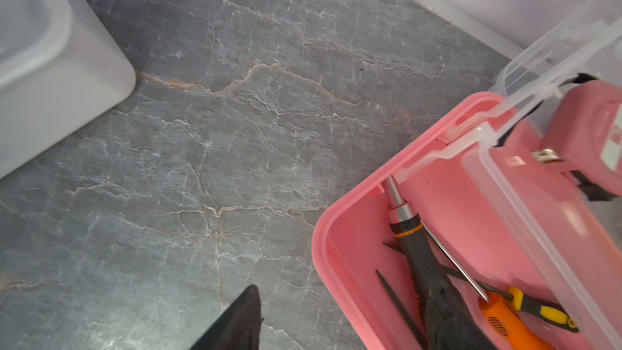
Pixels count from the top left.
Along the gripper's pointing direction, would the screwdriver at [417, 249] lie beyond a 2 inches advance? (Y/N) Y
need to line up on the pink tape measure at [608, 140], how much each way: 5.9 inches to the right / 1.5 inches up
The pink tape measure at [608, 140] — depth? approx. 5.4 inches
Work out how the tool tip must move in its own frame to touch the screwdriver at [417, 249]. 2.3 inches to the right / 1.9 inches down / 3.0 inches forward
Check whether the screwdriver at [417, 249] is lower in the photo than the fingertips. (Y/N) N
